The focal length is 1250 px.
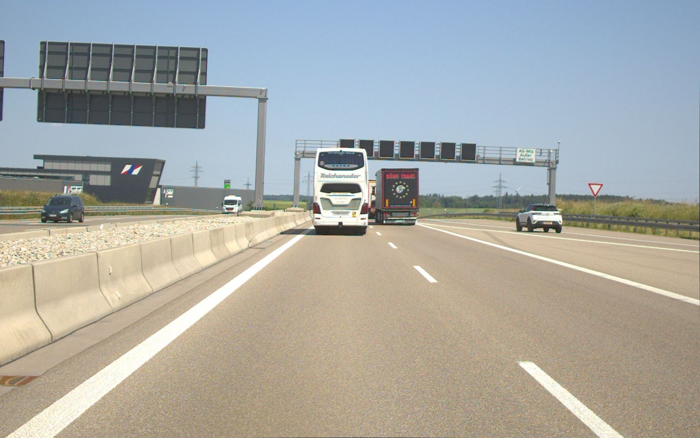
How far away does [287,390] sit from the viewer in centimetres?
1030

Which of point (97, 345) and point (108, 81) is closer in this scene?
point (97, 345)

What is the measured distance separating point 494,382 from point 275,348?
3133 millimetres

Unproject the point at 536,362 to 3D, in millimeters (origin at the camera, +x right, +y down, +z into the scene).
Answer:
(1852, 1445, 12283)

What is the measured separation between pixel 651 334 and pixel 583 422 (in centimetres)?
639

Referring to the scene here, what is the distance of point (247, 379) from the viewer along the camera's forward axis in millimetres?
10876

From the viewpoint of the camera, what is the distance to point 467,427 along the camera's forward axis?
863cm

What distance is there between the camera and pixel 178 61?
215 ft

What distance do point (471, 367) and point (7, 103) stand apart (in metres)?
57.5

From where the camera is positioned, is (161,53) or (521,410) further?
(161,53)

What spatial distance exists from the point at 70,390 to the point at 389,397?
2.56m

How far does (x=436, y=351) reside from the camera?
43.5ft

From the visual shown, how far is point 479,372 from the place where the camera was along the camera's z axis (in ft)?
37.6

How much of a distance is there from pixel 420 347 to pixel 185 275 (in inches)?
404

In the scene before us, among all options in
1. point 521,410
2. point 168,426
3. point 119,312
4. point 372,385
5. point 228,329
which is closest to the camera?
point 168,426

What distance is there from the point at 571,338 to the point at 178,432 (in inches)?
285

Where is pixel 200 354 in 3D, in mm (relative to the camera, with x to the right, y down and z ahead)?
(-1484, 1393, 12575)

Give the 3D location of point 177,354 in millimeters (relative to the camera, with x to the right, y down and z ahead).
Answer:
(-1707, 1396, 12542)

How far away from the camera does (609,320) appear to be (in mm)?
16841

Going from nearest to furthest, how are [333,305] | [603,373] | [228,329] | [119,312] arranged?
[603,373]
[228,329]
[119,312]
[333,305]

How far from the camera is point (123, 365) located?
11.6 meters

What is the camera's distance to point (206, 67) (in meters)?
65.7
